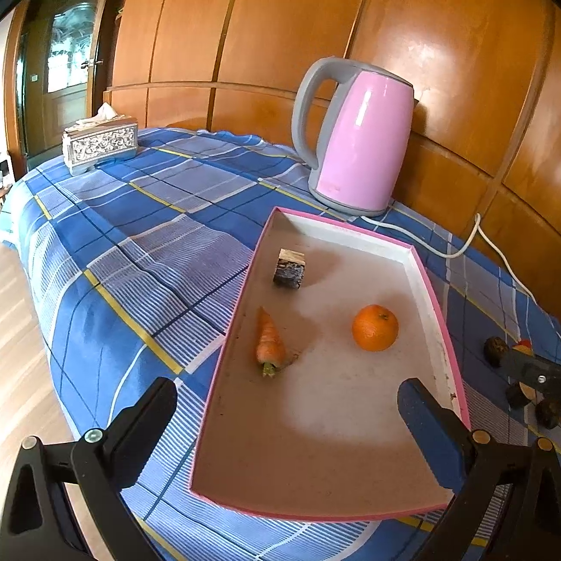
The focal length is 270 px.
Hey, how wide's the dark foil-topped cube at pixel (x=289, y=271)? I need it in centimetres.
2.5 centimetres.
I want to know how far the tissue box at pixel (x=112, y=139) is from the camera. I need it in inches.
15.2 inches.
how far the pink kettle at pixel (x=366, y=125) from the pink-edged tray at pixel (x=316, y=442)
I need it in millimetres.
380 millimetres.
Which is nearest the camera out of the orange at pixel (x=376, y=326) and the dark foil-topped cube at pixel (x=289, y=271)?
The orange.
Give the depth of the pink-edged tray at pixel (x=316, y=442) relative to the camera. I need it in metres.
0.156 metres.
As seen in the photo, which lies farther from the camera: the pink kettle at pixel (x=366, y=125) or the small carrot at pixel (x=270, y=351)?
The pink kettle.
